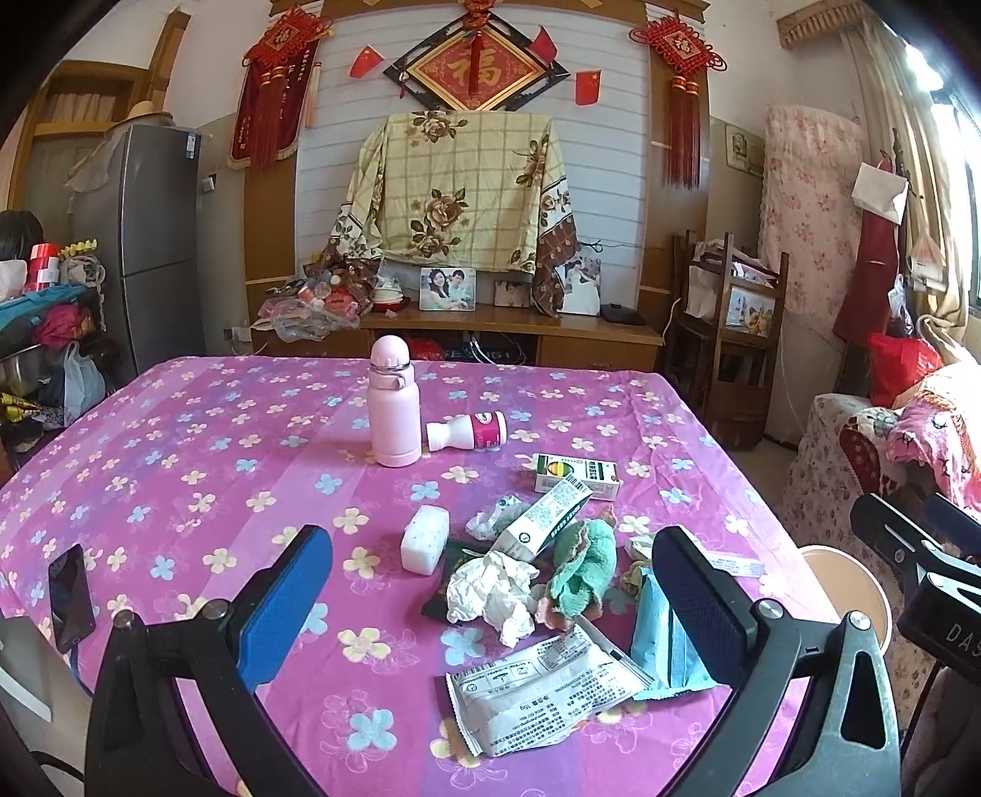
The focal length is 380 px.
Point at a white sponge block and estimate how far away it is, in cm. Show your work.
Location: (423, 540)
Edges: (404, 532), (444, 546)
Apparent span = √((444 - 404)² + (546 - 532)²) = 42 px
True span ≈ 3.9 cm
Depth = focal length · true span / apparent span = 380 · 3.9 / 42 = 35.3 cm
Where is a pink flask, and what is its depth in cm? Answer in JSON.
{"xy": [392, 407], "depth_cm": 45.0}
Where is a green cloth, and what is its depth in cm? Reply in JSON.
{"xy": [583, 566], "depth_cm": 30.9}
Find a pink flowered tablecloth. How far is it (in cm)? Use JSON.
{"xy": [183, 465], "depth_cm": 43.8}
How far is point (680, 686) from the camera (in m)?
0.21
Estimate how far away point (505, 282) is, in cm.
170.5
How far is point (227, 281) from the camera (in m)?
1.66
